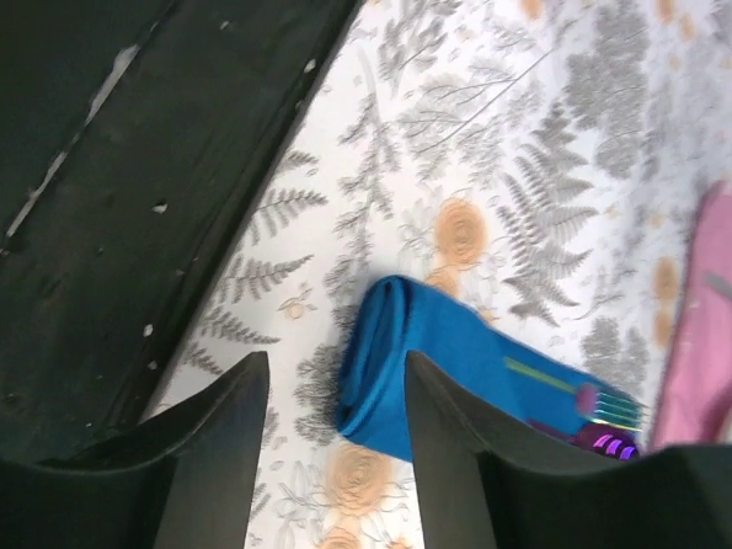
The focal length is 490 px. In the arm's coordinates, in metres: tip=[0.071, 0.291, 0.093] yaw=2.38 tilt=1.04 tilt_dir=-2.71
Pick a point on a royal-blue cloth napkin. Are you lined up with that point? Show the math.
Royal-blue cloth napkin: pixel (406, 316)
Going straight down, the gripper lands at: (245, 353)
Offset right in the picture ~ 0.065 m
Offset up in the picture ~ 0.017 m
Picture right, in the arm's axes = (cos(yaw), sin(yaw)) = (cos(2.38), sin(2.38)) = (-0.724, 0.690)
Picture up, in the arm's axes = (-sin(yaw), cos(yaw)) = (-0.690, -0.724)
Move = offset right * picture right + offset up * picture up = 0.065 * (-0.724, 0.690) + 0.017 * (-0.690, -0.724) = (-0.059, 0.033) m
Goal = tip + move = (0.071, 0.291) + (-0.059, 0.033) = (0.012, 0.324) m
Distance to move = sqrt((-0.059)**2 + 0.033**2) = 0.068 m
Lined up (within 0.02 m)? 0.068 >= 0.02, so no
